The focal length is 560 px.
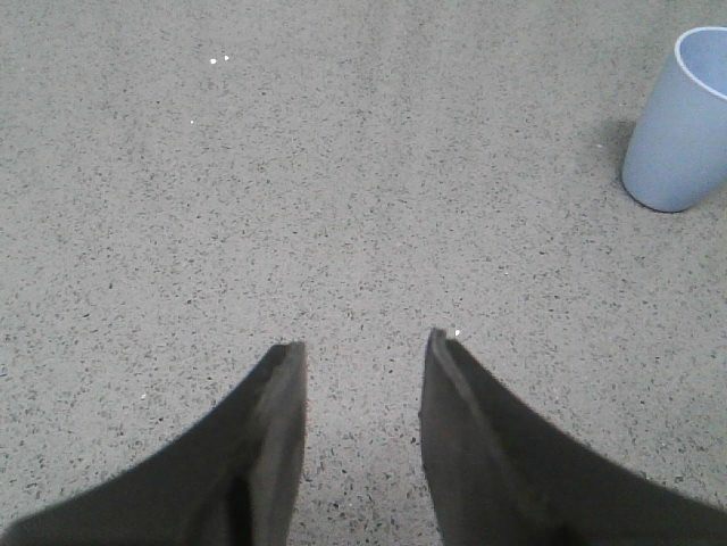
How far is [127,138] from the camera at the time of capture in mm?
412

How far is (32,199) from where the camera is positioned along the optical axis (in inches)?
14.68

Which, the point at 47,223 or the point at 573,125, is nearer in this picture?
the point at 47,223

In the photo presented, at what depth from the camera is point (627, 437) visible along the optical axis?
11.89 inches

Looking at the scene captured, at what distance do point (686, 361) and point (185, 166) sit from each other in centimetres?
34.8

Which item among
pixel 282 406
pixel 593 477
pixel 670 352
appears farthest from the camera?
pixel 670 352

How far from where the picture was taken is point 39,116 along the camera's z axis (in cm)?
42.0

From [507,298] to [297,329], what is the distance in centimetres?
13.2

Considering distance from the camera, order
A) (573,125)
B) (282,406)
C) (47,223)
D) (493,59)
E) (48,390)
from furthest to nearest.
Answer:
(493,59), (573,125), (47,223), (48,390), (282,406)

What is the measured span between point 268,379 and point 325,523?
0.666 ft

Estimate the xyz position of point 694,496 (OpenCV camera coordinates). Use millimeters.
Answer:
(168, 127, 285)

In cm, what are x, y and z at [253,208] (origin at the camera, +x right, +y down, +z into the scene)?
(-7.6, -2.7, 38.0)

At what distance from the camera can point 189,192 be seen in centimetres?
38.5

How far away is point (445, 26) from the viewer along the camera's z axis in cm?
52.4

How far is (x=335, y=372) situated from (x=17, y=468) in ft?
0.54

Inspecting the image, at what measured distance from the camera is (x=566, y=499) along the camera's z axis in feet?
0.21

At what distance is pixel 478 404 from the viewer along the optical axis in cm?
8.8

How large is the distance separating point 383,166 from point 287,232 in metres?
0.09

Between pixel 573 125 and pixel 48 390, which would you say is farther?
pixel 573 125

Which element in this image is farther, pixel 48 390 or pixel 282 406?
pixel 48 390

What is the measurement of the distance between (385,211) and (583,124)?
0.19 metres

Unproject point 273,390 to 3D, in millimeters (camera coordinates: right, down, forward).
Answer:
(-15, 24, 93)

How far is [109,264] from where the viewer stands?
0.35 meters
